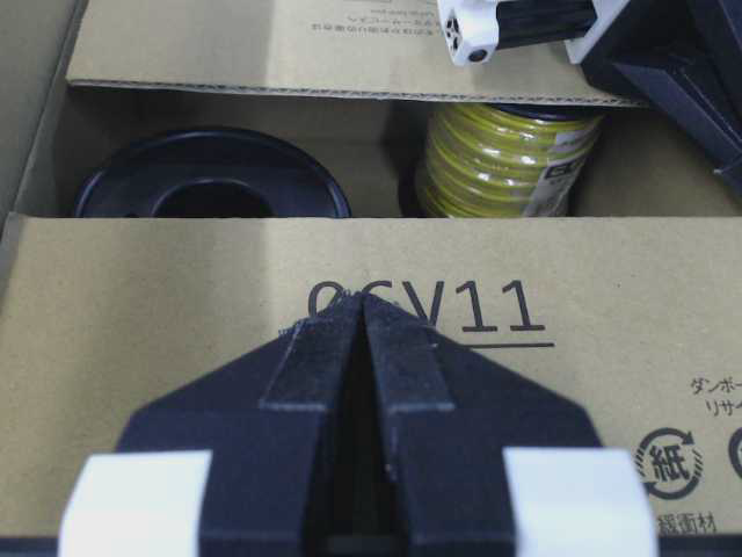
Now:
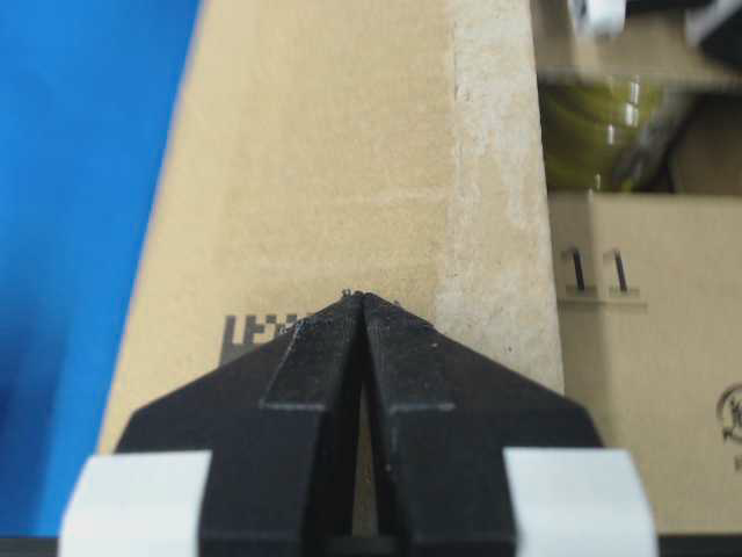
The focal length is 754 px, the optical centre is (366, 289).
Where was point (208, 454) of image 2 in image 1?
on the gripper
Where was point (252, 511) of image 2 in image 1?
on the gripper
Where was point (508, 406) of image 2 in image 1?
on the gripper
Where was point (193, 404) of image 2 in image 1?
on the gripper
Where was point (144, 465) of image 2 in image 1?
on the gripper
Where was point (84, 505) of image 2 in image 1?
on the gripper
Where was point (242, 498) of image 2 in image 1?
on the gripper
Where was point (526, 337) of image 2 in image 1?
hidden
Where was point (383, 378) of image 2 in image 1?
on the gripper
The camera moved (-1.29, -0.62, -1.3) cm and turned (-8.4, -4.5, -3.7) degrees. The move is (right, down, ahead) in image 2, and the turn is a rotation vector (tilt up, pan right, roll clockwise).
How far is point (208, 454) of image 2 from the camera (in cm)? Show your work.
Same point in image 1: it moves with the camera, so can't triangulate
Depth ≈ 8.5 cm
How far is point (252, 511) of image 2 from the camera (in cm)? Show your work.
Same point in image 1: it moves with the camera, so can't triangulate
Depth ≈ 7.9 cm
